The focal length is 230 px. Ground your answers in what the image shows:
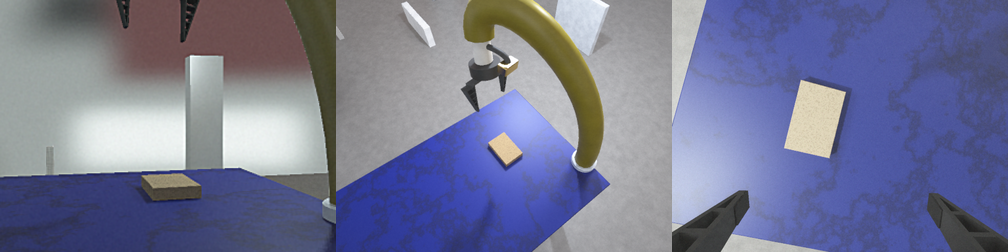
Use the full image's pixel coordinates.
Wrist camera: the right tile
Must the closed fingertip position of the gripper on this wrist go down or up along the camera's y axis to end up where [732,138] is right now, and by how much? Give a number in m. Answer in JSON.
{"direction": "up", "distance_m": 0.024}

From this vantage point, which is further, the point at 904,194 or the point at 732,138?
the point at 904,194

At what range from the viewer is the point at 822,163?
1.366 feet

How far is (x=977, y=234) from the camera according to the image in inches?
3.95

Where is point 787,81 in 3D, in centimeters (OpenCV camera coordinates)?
(-9.3, -7.8, 40.1)

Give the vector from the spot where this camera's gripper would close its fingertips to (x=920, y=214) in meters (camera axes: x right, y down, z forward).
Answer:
(0.159, 0.130, 0.311)

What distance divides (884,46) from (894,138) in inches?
6.84

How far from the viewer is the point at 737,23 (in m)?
0.385

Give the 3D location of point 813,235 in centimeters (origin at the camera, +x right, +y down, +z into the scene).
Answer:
(-4.9, 20.1, 41.9)

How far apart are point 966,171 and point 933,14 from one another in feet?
1.036

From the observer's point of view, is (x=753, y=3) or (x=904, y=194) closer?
(x=753, y=3)

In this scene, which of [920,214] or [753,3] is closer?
[753,3]

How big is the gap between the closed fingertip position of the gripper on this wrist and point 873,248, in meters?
0.360

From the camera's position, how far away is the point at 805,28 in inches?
15.82

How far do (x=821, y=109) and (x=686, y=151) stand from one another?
9.26 inches

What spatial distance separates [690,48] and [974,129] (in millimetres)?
1274

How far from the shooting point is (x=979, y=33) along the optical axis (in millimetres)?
452

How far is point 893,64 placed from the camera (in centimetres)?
42.8

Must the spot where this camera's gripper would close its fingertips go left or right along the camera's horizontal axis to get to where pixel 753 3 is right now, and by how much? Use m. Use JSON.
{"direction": "left", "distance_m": 0.146}

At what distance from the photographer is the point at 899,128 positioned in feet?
1.427

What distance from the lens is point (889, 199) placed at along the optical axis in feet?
1.437

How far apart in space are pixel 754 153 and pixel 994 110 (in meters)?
0.473

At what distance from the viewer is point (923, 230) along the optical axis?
1.480ft

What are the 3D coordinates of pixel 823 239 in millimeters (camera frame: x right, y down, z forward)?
(-30, 209, 422)

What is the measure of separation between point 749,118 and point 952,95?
0.383 m
